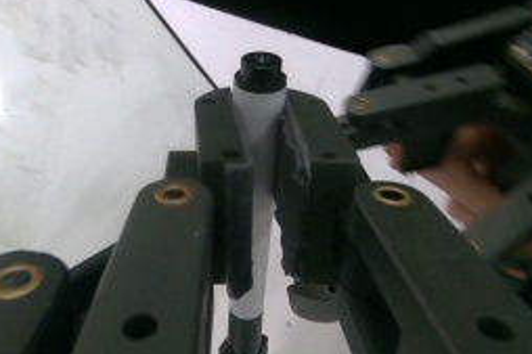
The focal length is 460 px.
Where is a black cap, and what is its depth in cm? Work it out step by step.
Pixel: (260, 78)
Opposite edges: (237, 73), (281, 73)
Apparent span = 281 - 237 = 44 px
Physical span ~ 1.0 cm
Depth = focal length * physical span / apparent span = 460 * 1.0 / 44 = 10.5 cm
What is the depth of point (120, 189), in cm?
21.1
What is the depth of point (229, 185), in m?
0.08
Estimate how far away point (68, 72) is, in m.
0.21
